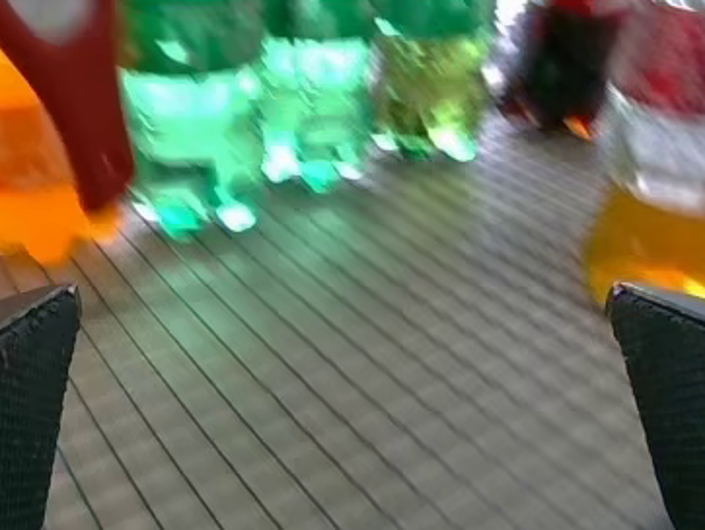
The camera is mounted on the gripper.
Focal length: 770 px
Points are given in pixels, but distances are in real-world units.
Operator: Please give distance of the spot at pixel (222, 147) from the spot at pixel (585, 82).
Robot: Approx. 8.6 inches.
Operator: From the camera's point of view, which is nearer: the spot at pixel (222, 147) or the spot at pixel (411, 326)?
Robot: The spot at pixel (411, 326).
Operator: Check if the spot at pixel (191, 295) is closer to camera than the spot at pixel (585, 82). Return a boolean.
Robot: True
